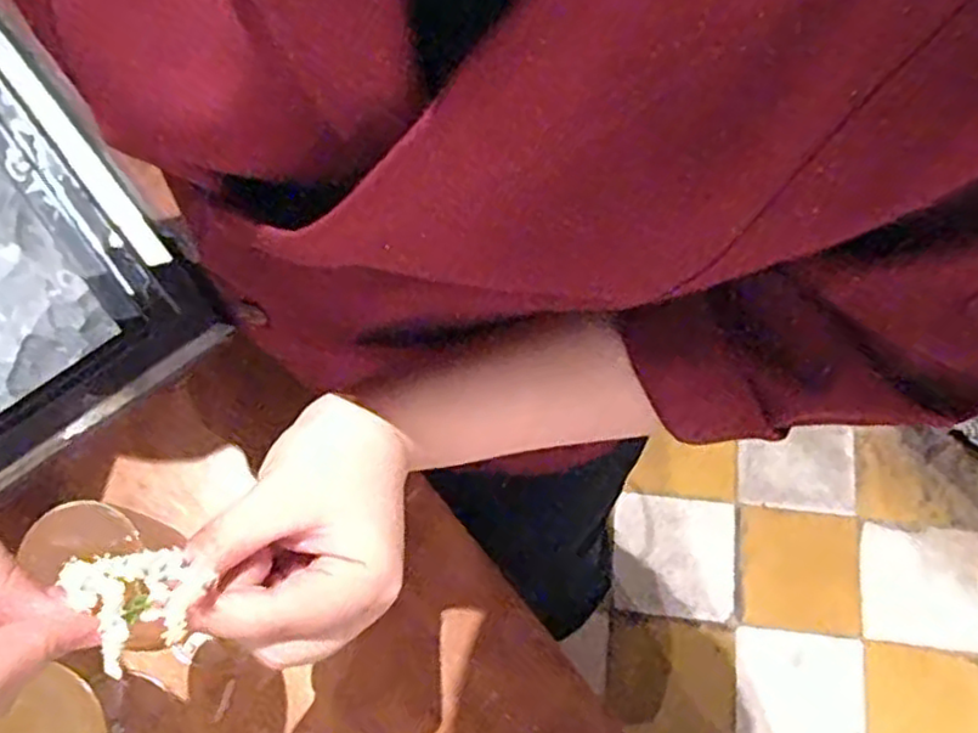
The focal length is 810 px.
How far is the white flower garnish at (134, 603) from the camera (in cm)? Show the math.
Opposite edges: (99, 637), (213, 574)
True size ≈ 4.2 cm
Size in the image = √((213 - 99)² + (637 - 574)²) = 130 px
Depth = focal length × true size / size in the image = 810 × 4.2 / 130 = 26.2 cm
